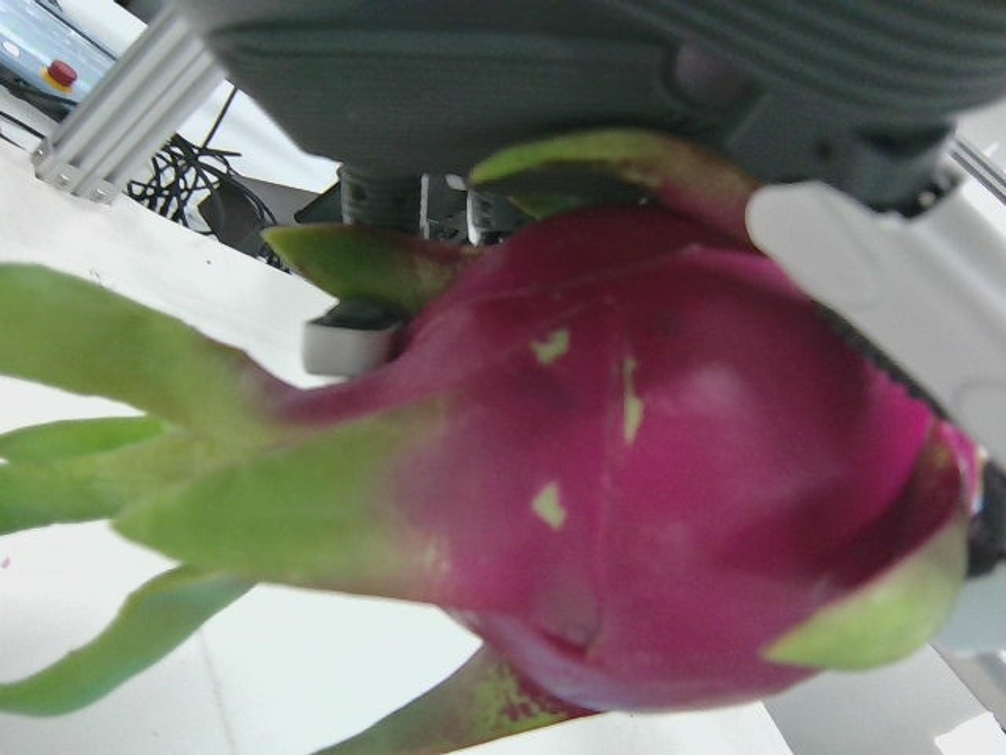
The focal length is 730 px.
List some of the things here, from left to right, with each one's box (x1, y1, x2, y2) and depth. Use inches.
1. aluminum profile bar: [33, 8, 225, 203]; 23.2 in
2. red emergency stop button: [46, 60, 79, 88]; 31.5 in

